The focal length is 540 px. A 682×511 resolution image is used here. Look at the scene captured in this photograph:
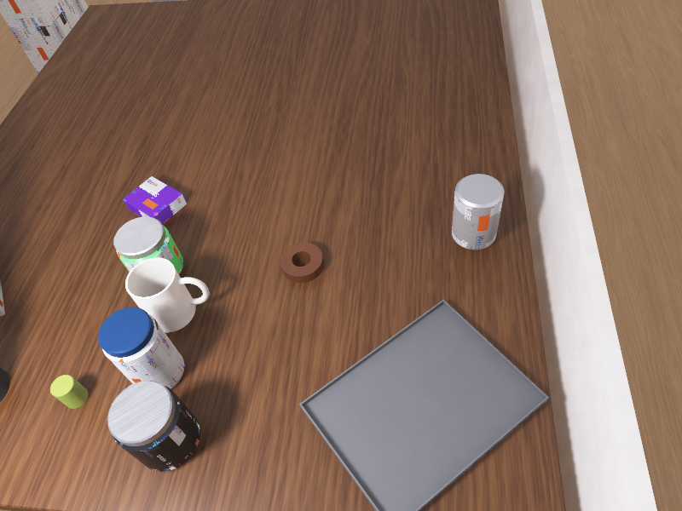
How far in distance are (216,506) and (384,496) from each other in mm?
215

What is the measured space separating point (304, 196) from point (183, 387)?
1.352 ft

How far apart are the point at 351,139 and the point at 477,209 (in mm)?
380

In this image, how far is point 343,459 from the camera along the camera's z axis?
714 mm

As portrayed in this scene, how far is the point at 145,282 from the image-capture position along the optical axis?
2.820ft

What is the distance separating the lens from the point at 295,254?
0.916 m

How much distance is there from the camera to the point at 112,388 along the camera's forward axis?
817 millimetres

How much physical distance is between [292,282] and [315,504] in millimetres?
350

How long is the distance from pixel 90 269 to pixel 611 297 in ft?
4.940

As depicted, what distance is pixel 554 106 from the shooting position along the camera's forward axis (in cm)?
86.8

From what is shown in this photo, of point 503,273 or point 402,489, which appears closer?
point 402,489

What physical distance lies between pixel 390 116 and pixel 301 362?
1.915ft

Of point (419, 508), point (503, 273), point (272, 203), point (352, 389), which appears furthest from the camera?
point (272, 203)

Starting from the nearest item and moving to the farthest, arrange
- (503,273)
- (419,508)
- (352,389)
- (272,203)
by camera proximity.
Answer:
1. (419,508)
2. (352,389)
3. (503,273)
4. (272,203)

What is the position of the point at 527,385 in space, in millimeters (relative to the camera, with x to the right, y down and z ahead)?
(257, 179, 749)

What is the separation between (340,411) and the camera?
0.754m

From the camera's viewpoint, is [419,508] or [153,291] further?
[153,291]

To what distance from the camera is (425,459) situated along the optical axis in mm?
703

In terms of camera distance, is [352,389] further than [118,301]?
No

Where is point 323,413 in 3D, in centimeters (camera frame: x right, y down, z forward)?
(-2.4, 22.0, 75.5)

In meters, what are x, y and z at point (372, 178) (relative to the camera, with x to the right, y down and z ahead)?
(0.059, -0.147, 1.033)

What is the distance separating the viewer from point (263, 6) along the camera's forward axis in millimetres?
1486

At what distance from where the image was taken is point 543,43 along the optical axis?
978mm
